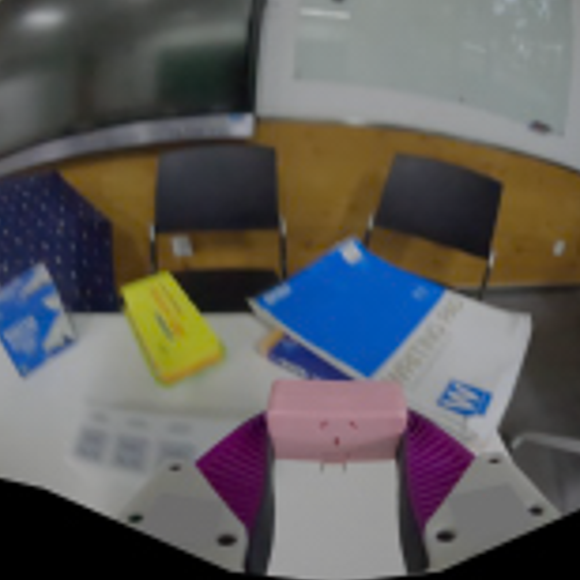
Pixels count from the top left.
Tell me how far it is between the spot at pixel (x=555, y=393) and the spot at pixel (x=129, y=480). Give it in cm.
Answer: Around 172.6 centimetres
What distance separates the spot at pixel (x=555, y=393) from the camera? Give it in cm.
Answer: Around 114.9 centimetres
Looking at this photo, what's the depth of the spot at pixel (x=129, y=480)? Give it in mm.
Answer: Around 212 millimetres
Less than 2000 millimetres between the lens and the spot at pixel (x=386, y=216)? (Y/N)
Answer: Y
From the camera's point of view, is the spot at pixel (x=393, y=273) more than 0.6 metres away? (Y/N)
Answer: N
